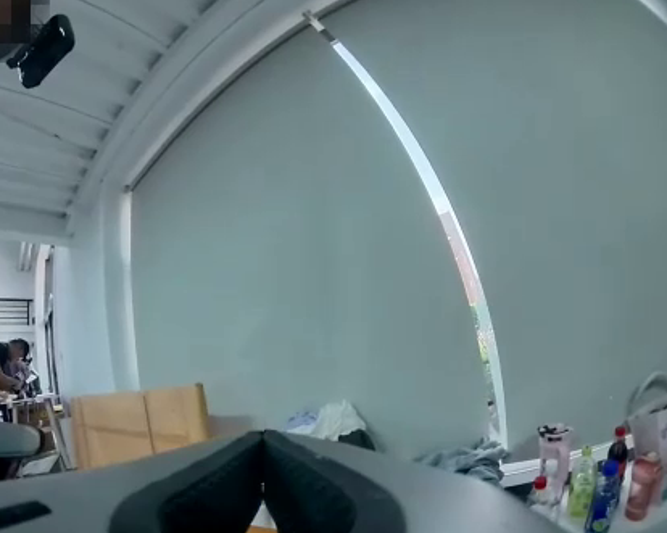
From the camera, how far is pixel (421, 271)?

The depth is 780 millimeters.

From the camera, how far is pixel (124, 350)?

The depth is 1055 millimeters.

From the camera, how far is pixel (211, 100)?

The depth is 1253 millimeters.

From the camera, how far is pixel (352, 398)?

The depth is 756 millimeters.

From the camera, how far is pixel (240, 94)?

The depth is 1198 millimeters.

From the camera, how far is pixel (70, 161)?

The depth is 1260 millimeters.

